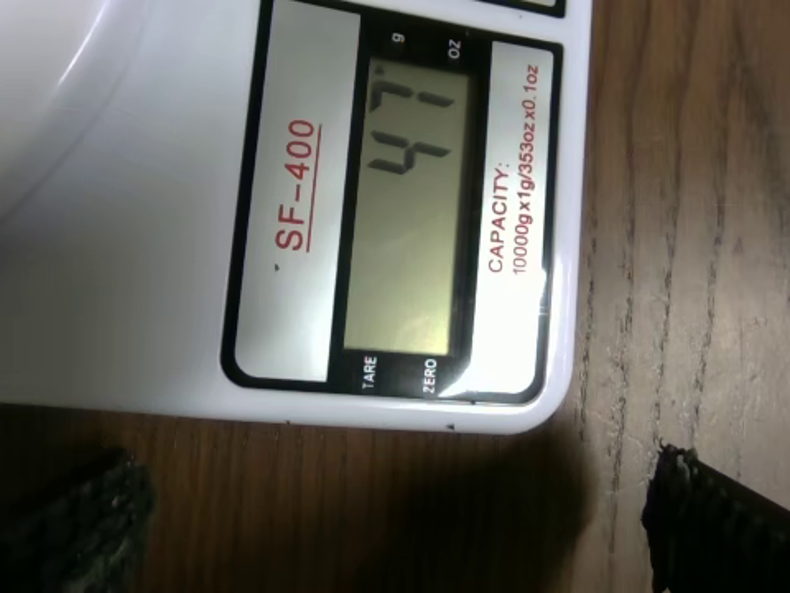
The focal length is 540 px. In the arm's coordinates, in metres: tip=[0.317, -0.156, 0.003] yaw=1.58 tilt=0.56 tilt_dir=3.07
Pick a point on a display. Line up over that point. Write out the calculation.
Display: at (412, 188)
Spot straight below the gripper: (396, 469)
Error right in the picture ≈ 0.001 m
Error up in the picture ≈ 0.053 m
Picture right, in the arm's axes = (cos(yaw), sin(yaw)) = (cos(1.58), sin(1.58)) = (-0.009, 1.000)
Picture up, in the arm's axes = (-sin(yaw), cos(yaw)) = (-1.000, -0.009)
Move = error right · picture right + error up · picture up = 0.001 · (-0.009, 1.000) + 0.053 · (-1.000, -0.009) = (-0.053, 0.001) m
Target = tip + move = (0.317, -0.156) + (-0.053, 0.001) = (0.264, -0.155) m
Distance to move = √((-0.053)² + 0.001²) = 0.053 m
Lined up before moving (within 0.02 m)? 0.053 ≥ 0.02, so no
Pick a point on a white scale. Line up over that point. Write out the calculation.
White scale: at (226, 206)
Spot straight below the gripper: (396, 469)
Error right in the picture ≈ -0.030 m
Error up in the picture ≈ 0.047 m
Picture right, in the arm's axes = (cos(yaw), sin(yaw)) = (cos(1.58), sin(1.58)) = (-0.009, 1.000)
Picture up, in the arm's axes = (-sin(yaw), cos(yaw)) = (-1.000, -0.009)
Move = error right · picture right + error up · picture up = -0.030 · (-0.009, 1.000) + 0.047 · (-1.000, -0.009) = (-0.047, -0.030) m
Target = tip + move = (0.317, -0.156) + (-0.047, -0.030) = (0.270, -0.186) m
Distance to move = √((-0.047)² + (-0.030)²) = 0.056 m
Lined up before moving (within 0.02 m)? 0.056 ≥ 0.02, so no
